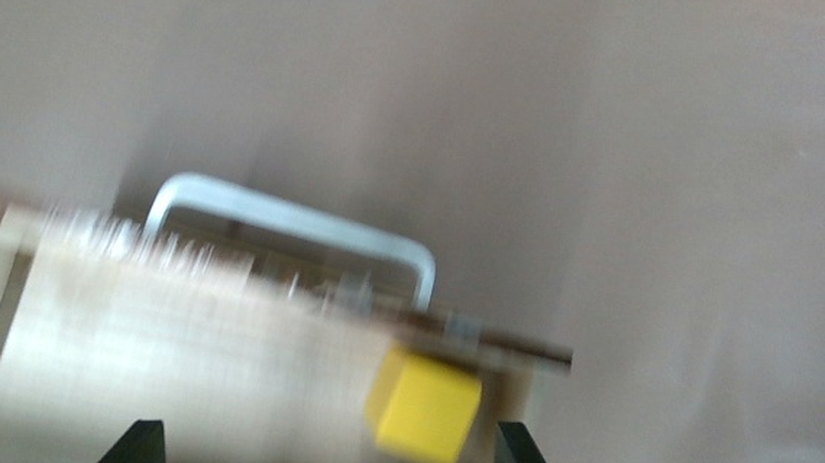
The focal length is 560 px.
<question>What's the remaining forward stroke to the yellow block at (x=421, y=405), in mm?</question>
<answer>Estimated 194 millimetres.</answer>
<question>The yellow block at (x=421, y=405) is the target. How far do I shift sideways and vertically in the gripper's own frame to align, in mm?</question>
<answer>Move 46 millimetres right and 74 millimetres down.</answer>
